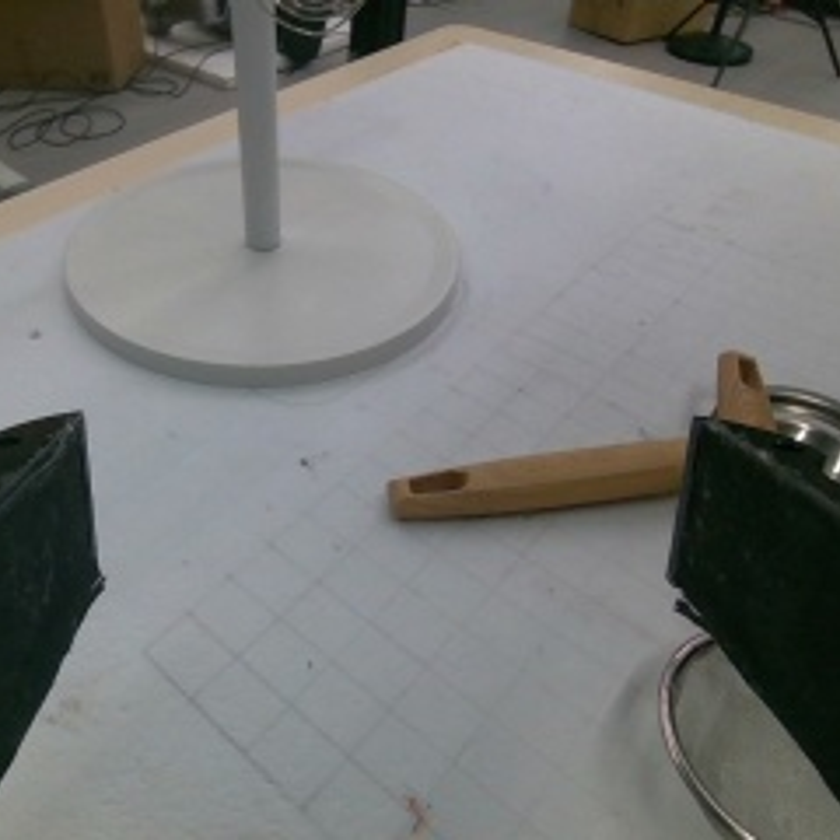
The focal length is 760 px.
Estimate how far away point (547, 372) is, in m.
0.35
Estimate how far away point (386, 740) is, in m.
0.23
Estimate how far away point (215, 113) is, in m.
2.08
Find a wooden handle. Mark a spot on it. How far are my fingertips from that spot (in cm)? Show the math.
Where the fingertips would meet: pixel (373, 469), depth ≈ 11.4 cm
Wooden handle: pixel (631, 470), depth ≈ 28.3 cm
Forward = object depth − fingertip depth = 28.3 − 11.4 = 16.9 cm
Right of the fingertips ≈ 11.1 cm
Down from the fingertips ≈ 1.2 cm
Total distance = √(forward² + right² + down²) = √(16.9² + 11.1² + 1.2²) = 20.3 cm
